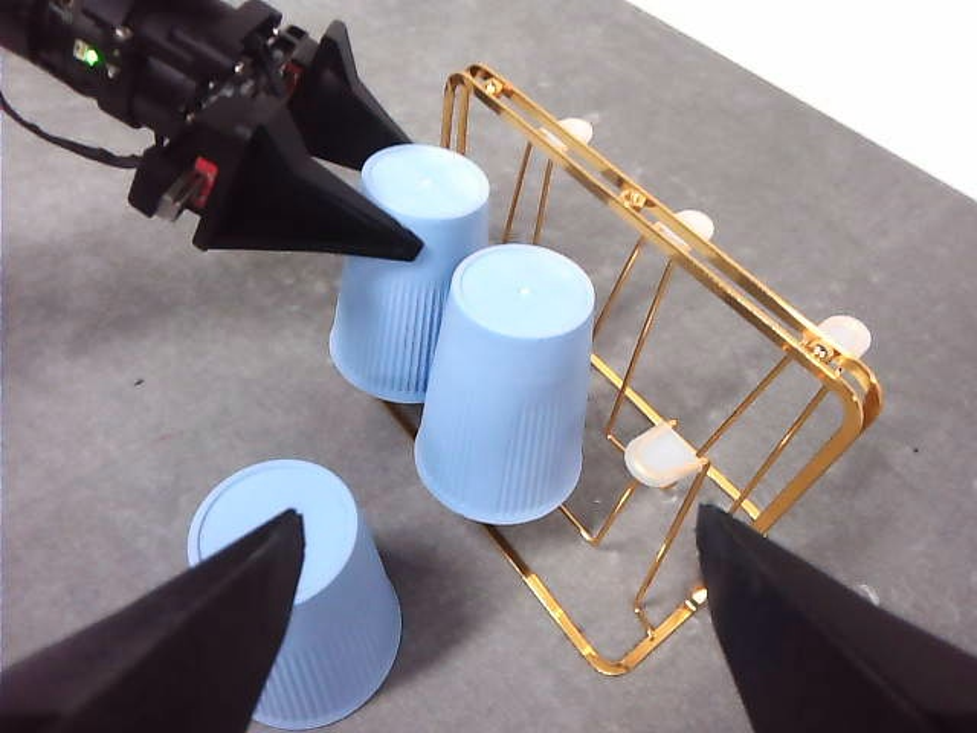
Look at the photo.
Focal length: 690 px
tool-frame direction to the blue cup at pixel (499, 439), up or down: down
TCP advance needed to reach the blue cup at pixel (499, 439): 5.9 in
